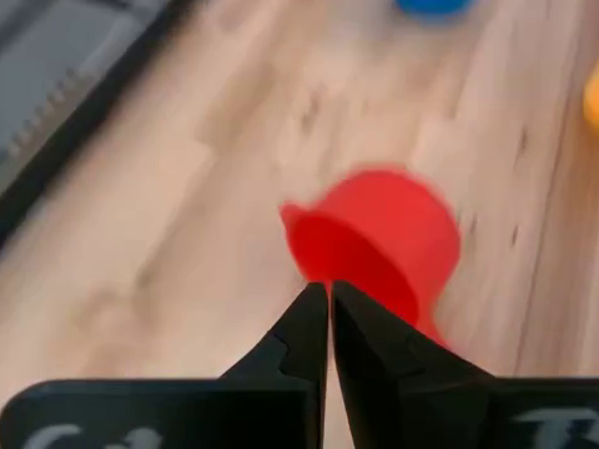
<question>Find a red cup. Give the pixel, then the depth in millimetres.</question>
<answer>379,237, 180 mm</answer>
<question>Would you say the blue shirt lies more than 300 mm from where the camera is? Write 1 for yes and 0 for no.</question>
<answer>I can't see the blue shirt here.</answer>
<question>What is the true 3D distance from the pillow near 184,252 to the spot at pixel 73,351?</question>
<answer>I'd need a view that shows the pillow, and this one doesn't.</answer>
